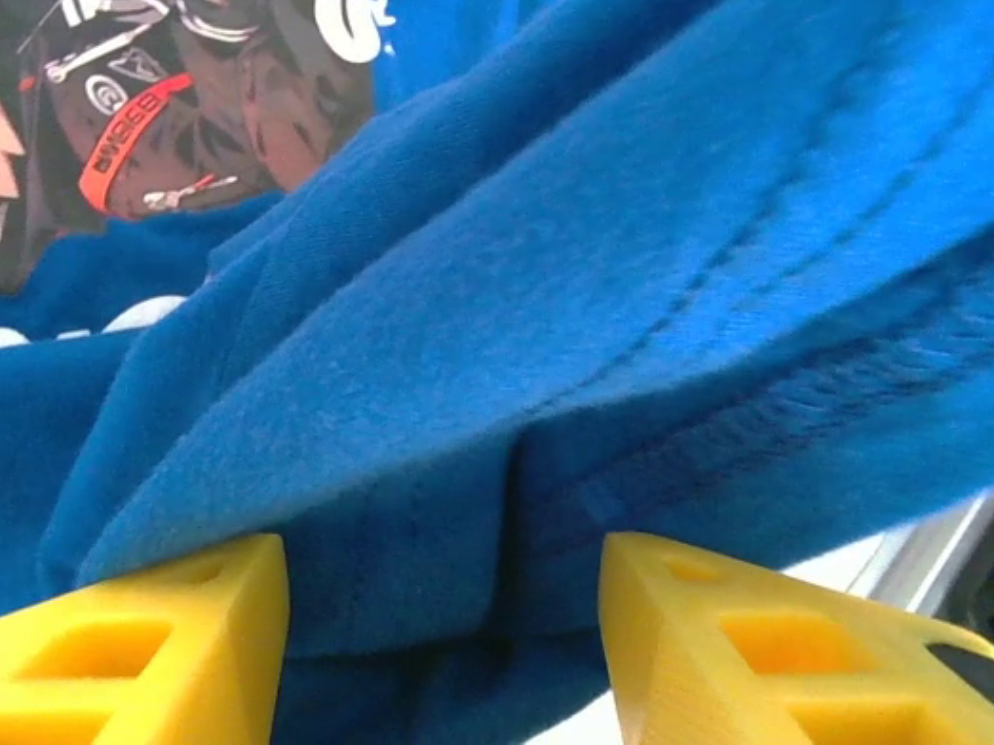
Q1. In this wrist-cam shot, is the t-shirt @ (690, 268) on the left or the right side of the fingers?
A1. right

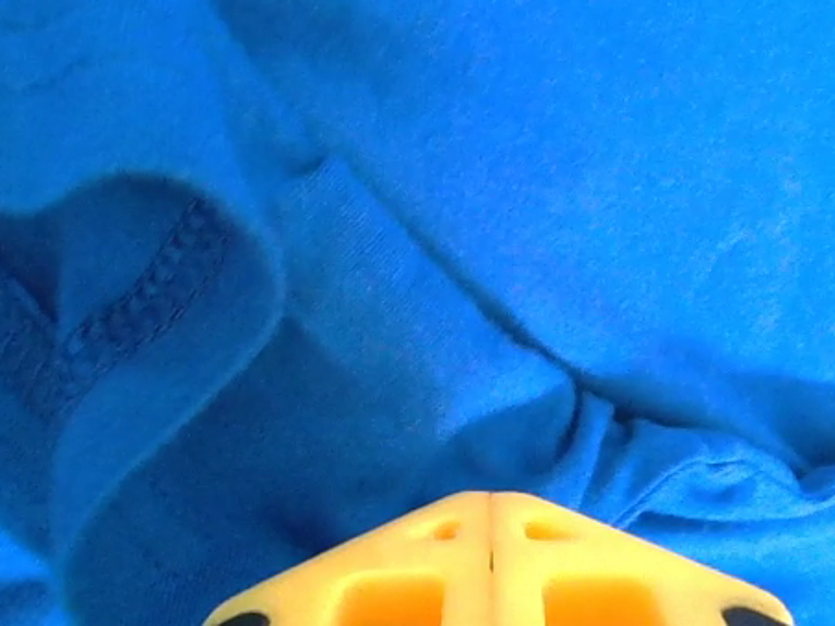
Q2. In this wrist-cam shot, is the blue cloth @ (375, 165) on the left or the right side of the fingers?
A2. left

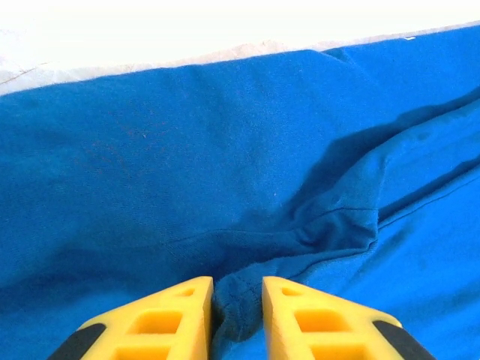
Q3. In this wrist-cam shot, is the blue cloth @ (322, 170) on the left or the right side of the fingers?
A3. right

